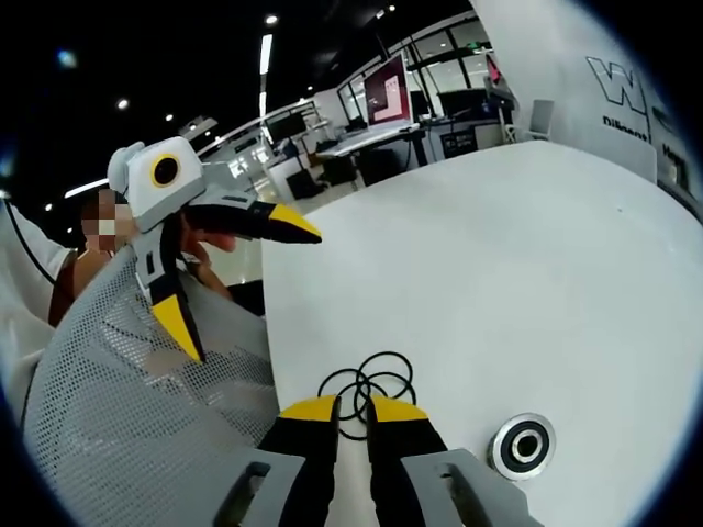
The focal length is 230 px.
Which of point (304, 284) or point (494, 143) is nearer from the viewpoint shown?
point (304, 284)

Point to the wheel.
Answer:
(524,445)

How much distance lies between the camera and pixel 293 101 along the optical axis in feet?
12.990

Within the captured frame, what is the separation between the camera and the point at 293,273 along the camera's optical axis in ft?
1.073

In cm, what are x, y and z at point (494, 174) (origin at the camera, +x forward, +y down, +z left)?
(40.3, -24.2, -31.3)

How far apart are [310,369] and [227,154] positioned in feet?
18.538

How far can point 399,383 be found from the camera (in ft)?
0.516

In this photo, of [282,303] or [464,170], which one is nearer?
[282,303]

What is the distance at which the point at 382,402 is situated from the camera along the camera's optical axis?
0.094 meters

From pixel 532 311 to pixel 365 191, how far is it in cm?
45.3

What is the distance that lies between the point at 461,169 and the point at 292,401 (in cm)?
57.0

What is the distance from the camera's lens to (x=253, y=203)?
0.181 metres

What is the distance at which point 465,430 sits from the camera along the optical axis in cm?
11.3

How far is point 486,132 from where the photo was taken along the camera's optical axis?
160.2 centimetres

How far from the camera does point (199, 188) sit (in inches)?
6.43

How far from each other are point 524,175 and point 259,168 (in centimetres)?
514.4

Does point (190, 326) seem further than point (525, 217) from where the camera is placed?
No

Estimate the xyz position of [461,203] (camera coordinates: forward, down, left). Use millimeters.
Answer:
(336, -130, -178)
